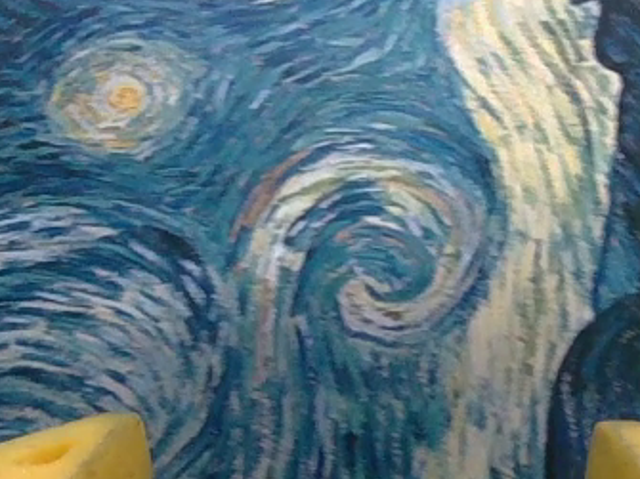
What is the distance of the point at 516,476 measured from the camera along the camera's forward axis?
0.097 metres

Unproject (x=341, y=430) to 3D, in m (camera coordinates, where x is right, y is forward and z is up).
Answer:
(0.003, 0.098, -0.024)

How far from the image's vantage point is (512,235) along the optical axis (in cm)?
10.6

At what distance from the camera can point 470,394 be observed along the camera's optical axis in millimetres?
100

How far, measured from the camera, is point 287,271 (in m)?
0.104

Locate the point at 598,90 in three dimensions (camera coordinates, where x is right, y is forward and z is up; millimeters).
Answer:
(44, 114, 23)

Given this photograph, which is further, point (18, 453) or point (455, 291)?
point (455, 291)

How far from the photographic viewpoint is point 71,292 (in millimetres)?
102

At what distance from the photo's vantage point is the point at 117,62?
0.112 m

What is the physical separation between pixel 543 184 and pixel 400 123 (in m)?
0.023

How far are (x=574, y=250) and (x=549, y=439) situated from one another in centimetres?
2.6

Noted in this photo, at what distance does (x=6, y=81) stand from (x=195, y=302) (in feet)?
0.144

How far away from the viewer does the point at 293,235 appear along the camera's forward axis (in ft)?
0.345

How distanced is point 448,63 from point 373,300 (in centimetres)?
3.9

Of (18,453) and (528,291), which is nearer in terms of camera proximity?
(18,453)

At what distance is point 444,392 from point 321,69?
0.050 m

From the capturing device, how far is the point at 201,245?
0.342ft

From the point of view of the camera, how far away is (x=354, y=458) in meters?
0.097

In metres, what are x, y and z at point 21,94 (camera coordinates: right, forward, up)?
(-0.043, 0.110, 0.021)

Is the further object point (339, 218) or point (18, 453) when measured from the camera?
point (339, 218)
